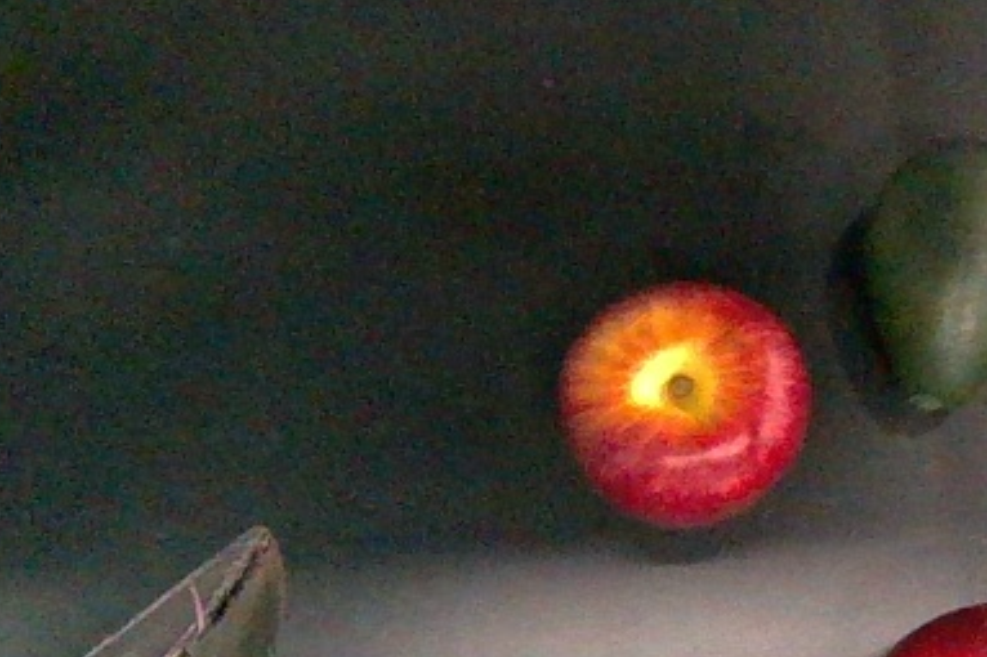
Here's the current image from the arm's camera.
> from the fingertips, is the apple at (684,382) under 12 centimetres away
nope
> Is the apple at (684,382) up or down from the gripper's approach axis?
down
